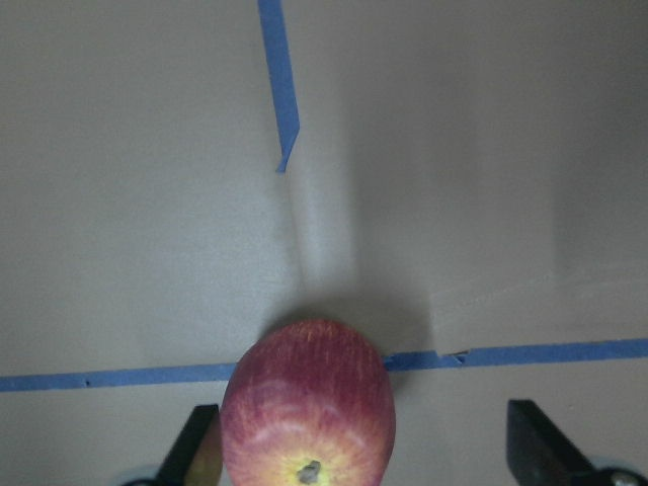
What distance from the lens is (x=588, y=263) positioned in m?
0.204

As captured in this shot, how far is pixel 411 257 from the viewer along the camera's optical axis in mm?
214

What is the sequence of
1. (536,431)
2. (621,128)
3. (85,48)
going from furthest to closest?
(85,48) > (621,128) > (536,431)

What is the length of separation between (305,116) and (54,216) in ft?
0.448

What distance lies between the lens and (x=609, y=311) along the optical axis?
20.8 cm

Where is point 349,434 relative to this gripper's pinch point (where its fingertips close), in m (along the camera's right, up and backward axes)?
(-0.003, -0.013, -0.014)

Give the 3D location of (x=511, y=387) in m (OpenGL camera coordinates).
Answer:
(0.089, -0.069, -0.225)

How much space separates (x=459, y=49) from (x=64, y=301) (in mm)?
227

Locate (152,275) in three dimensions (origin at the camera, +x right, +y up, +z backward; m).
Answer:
(-0.087, -0.016, -0.236)

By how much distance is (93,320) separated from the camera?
249 mm

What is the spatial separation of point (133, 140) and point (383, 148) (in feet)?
0.376

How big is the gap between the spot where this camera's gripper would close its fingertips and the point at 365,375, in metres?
0.030

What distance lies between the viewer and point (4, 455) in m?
0.288

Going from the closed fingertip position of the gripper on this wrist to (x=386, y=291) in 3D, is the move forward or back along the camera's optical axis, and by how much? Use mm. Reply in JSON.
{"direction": "forward", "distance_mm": 60}

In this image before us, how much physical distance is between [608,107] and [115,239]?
226 mm

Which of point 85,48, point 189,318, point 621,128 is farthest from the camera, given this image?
point 189,318

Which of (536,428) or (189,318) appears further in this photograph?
(189,318)

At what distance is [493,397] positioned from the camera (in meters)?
0.228

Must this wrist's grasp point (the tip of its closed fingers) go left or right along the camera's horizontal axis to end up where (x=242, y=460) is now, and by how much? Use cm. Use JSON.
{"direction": "left", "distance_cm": 4.4}

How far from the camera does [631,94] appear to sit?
0.600ft

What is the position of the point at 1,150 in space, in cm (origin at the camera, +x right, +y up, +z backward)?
(-15.8, 4.5, -22.8)

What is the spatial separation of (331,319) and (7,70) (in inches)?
7.50

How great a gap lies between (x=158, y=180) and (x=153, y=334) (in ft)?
0.268

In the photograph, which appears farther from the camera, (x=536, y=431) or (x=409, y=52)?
(x=409, y=52)

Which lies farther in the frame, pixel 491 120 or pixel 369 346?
pixel 369 346

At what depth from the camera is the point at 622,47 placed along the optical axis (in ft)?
0.586

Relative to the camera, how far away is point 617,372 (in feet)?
0.708
